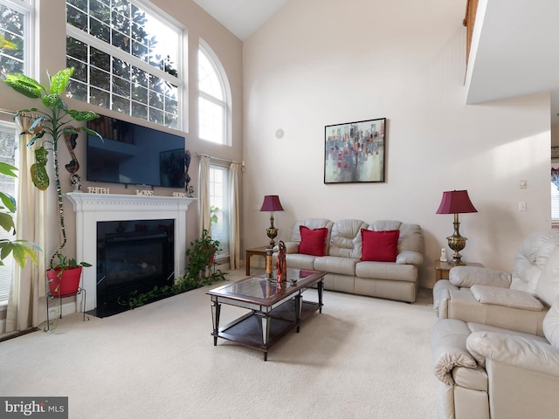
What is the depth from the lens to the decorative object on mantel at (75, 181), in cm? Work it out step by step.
Opposite edges: (75, 173), (77, 191)
True span across the view ≈ 20.3 cm
Span in pixels = sqrt((77 - 75)^2 + (191 - 173)^2) = 18 px
Focal length ≈ 300 px
Depth = focal length * true span / span in pixels = 300 * 20.3 / 18 = 338.3 cm
